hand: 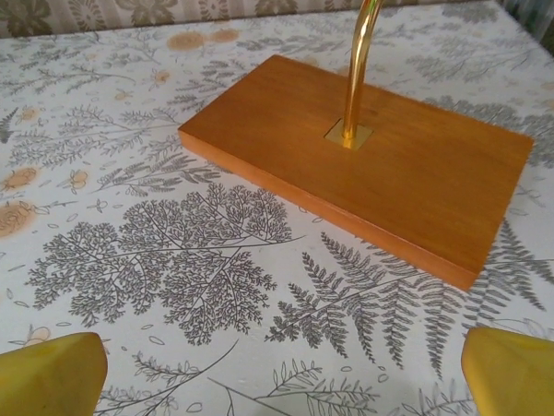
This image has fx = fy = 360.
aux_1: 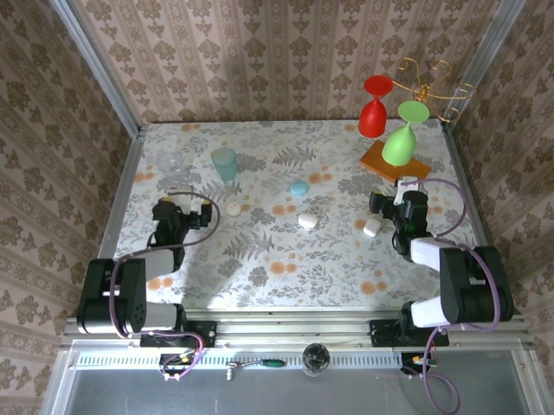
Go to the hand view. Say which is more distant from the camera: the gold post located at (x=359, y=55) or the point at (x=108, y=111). the point at (x=108, y=111)
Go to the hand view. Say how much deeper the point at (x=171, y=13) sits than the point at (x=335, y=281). ~8.4 in
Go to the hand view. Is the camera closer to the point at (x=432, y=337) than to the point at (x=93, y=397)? no
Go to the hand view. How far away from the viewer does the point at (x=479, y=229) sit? ~7.6 in
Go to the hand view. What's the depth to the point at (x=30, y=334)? ~7.4 in
